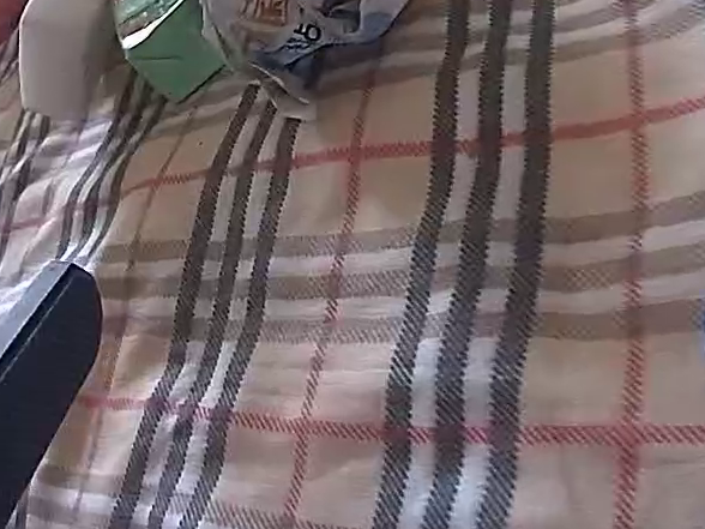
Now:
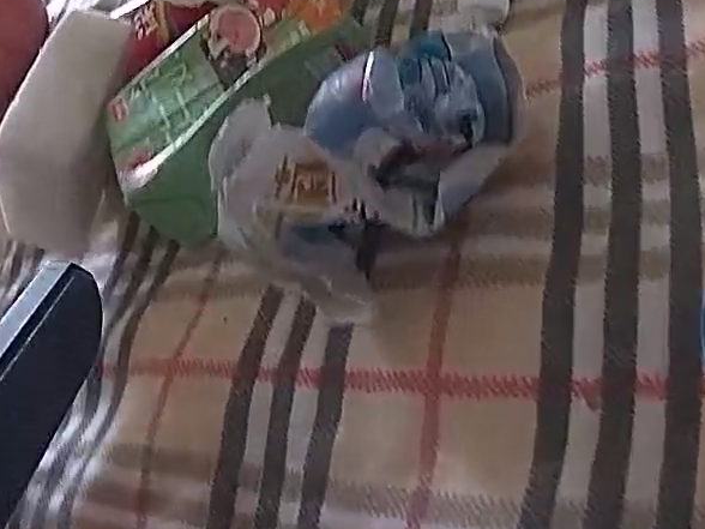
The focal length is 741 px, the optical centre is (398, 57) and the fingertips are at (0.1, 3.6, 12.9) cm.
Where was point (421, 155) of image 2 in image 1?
out of view
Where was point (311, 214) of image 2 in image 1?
[270, 34]
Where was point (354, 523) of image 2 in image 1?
[294, 266]
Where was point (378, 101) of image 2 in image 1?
out of view
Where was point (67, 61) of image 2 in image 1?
out of view
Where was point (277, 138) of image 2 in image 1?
out of view
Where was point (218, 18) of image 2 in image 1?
out of view
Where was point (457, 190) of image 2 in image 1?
[376, 14]
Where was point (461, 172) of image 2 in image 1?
[378, 0]
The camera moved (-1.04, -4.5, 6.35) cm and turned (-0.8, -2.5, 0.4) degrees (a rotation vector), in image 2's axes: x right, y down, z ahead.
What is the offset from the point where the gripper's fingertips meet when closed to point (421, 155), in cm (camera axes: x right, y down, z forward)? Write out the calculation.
Match in image 1: out of view, so can't triangulate
Depth by eye ≈ 16.0 cm
Right of the camera = (x - centre x) * depth / focal length = (421 - 398) * 16.0 / 741 = 0.5 cm
Down from the camera = (y - centre y) * depth / focal length = (155 - 57) * 16.0 / 741 = 2.1 cm
Offset = (right, down, depth) - fingertips = (0.5, 2.1, 16.0) - (0.1, 3.6, 12.9) = (0.4, -1.5, 3.1) cm
Between the fingers? no
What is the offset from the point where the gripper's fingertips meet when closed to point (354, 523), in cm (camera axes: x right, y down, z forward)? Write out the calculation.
Match in image 1: (294, 266)
Lens distortion: too large to triangulate
Depth by eye ≈ 13.6 cm
Right of the camera ≈ -0.9 cm
Down from the camera ≈ 10.0 cm
Offset = (right, down, depth) - fingertips = (-0.9, 10.0, 13.6) - (0.1, 3.6, 12.9) = (-1.0, 6.4, 0.7) cm
Between the fingers? no
